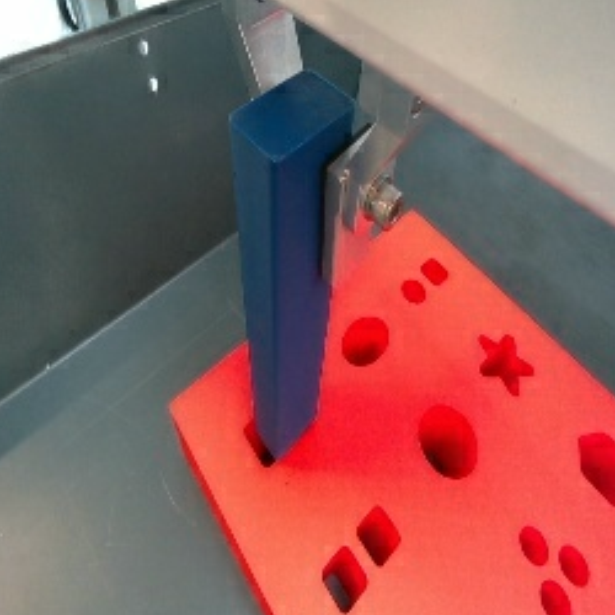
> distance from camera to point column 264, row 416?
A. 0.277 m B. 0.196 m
B. 0.196 m
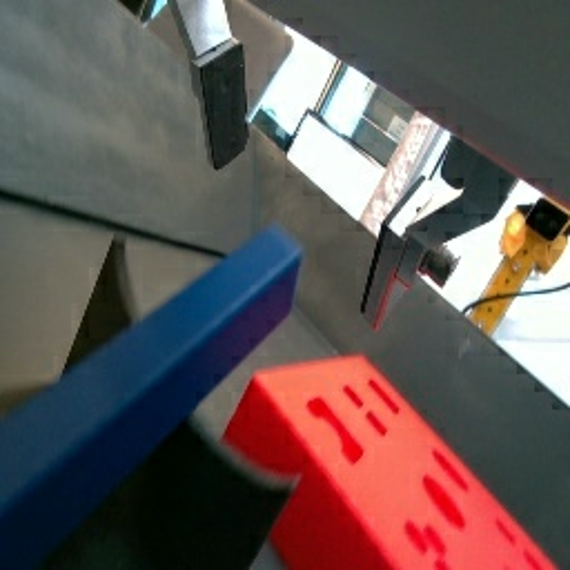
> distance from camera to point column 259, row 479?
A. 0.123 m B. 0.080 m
A. 0.123 m
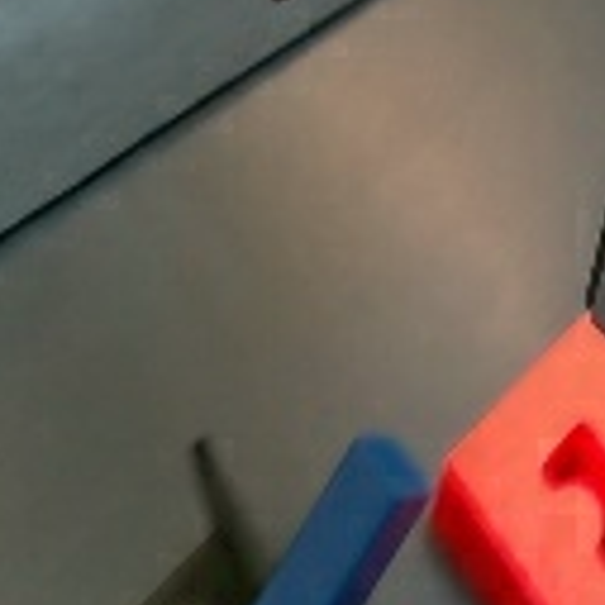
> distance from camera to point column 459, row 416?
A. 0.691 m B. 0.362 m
B. 0.362 m
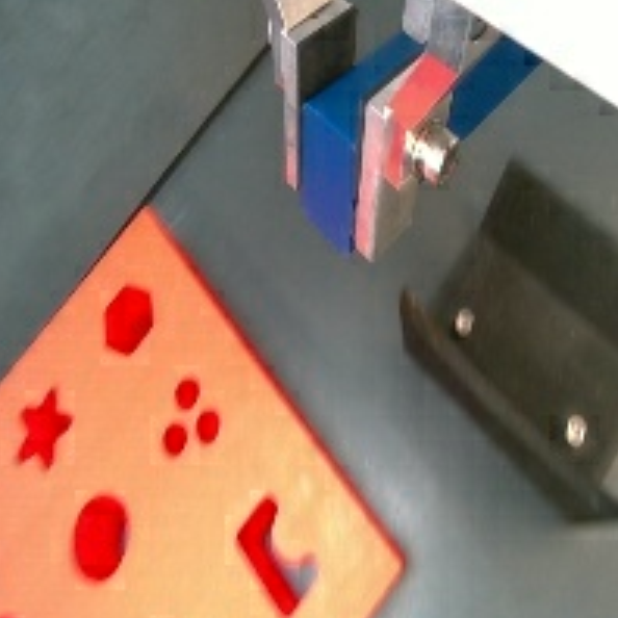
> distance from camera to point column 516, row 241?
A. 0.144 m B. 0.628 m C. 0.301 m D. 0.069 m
C. 0.301 m
